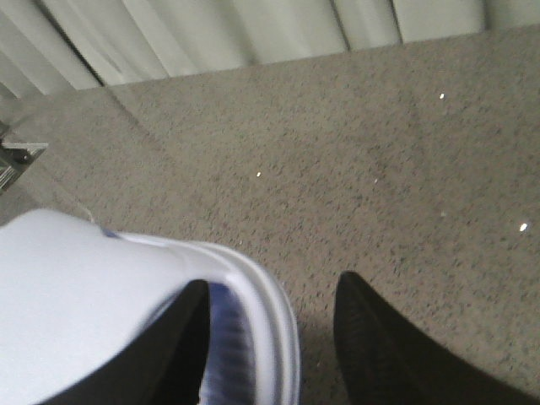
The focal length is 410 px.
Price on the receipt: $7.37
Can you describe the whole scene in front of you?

A pale, rounded object with a dark blue inside is at the lower left, resting on a speckled grey-brown surface. Two dark gripper fingers reach in from the bottom edge, one of them overlapping the pale object. Pale vertical folds or panels run along the top of the view.

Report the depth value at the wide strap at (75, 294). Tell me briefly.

Estimated at 5.8 in.

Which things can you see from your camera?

A pale object with a dark blue inside, a speckled surface, pale folds or panels at the back, a dark item at the left edge and two dark gripper fingers.

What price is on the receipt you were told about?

It's $7.37.

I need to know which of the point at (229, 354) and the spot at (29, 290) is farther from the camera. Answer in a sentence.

The spot at (29, 290) lies farther out.

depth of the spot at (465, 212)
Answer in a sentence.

It's 13.1 in away.

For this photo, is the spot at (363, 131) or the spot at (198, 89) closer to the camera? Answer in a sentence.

The spot at (363, 131) is closer to the camera.

